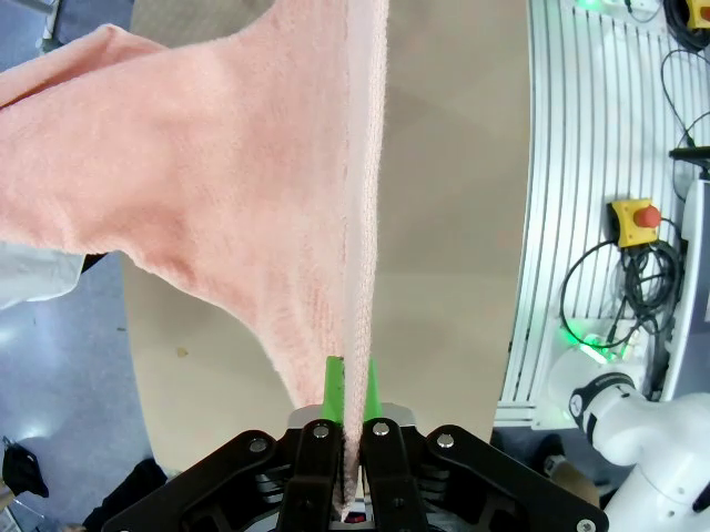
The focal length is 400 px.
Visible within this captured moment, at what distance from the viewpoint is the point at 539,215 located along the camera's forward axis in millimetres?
641

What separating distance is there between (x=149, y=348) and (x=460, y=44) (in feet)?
2.126

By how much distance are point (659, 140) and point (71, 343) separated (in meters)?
2.271

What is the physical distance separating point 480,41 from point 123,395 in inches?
75.90

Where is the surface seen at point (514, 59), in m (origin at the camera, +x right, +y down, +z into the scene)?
(0.219, -0.290, 0.463)

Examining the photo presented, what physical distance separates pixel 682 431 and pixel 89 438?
2384 mm

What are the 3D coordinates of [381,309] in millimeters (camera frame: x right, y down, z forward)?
(38, 51, 549)

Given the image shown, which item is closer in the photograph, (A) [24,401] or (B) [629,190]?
(B) [629,190]

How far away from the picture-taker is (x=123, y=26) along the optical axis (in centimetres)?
128.9

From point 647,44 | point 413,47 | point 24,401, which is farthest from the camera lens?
point 24,401

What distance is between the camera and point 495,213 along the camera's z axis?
1.678 feet

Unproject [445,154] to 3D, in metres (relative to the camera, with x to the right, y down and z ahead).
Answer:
(0.120, -0.153, 0.499)

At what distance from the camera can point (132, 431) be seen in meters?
1.667

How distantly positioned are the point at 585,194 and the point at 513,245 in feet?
0.803

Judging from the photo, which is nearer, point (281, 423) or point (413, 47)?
point (413, 47)

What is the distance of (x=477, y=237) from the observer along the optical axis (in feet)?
1.707

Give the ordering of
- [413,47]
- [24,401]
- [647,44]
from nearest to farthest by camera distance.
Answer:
[413,47] < [647,44] < [24,401]

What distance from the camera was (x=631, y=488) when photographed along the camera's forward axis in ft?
1.297

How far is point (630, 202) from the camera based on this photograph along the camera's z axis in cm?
57.8

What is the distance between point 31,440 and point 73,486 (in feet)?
1.285

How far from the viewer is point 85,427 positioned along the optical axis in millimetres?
1689

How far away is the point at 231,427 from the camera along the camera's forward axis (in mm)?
607

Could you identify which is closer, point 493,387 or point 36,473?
point 493,387
